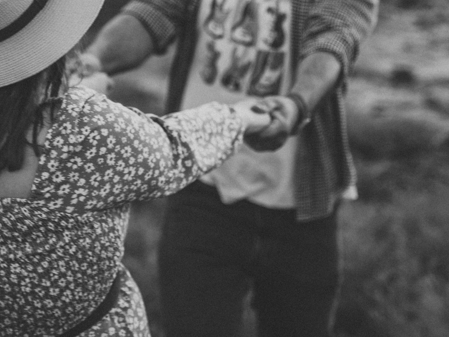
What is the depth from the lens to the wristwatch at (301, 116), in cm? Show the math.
Edges: (292, 92), (296, 134)
True span parallel to the image plane ≈ 7.8 cm
Apparent span = √((296 - 292)² + (134 - 92)²) = 42 px
Focal length ≈ 1260 px
Depth = focal length × true span / apparent span = 1260 × 7.8 / 42 = 234.0 cm
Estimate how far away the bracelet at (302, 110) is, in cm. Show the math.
Edges: (292, 92), (296, 134)
True span parallel to the image plane ≈ 7.9 cm
Apparent span = √((296 - 292)² + (134 - 92)²) = 42 px
Depth = focal length × true span / apparent span = 1260 × 7.9 / 42 = 237.0 cm
